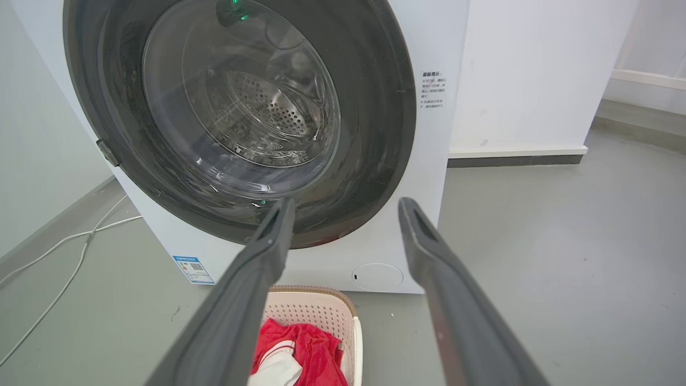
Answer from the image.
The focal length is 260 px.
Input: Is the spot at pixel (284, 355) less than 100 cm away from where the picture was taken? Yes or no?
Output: Yes.
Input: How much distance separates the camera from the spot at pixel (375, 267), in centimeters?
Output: The distance from the camera to the spot at pixel (375, 267) is 57.9 cm.
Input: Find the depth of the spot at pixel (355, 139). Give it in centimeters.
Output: The z-distance from the camera to the spot at pixel (355, 139) is 37.1 cm.
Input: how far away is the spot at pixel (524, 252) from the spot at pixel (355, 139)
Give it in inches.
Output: In the real scene, the spot at pixel (355, 139) and the spot at pixel (524, 252) are separated by 25.0 in, point to point.
